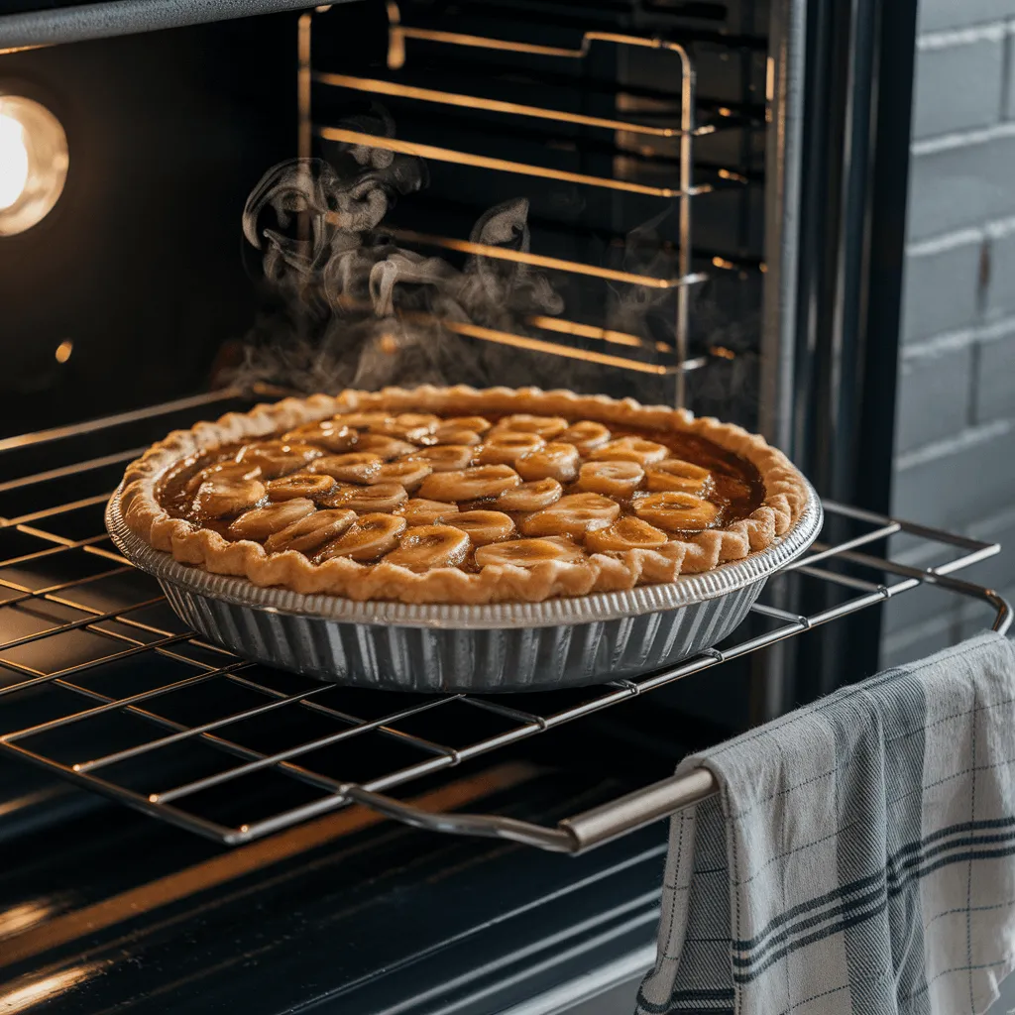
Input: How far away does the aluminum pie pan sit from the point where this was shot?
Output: It's roughly 32.3 inches from the lens.
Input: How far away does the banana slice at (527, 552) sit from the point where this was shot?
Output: It's roughly 34.1 inches from the lens.
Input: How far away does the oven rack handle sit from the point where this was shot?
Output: It's roughly 30.6 inches from the lens.
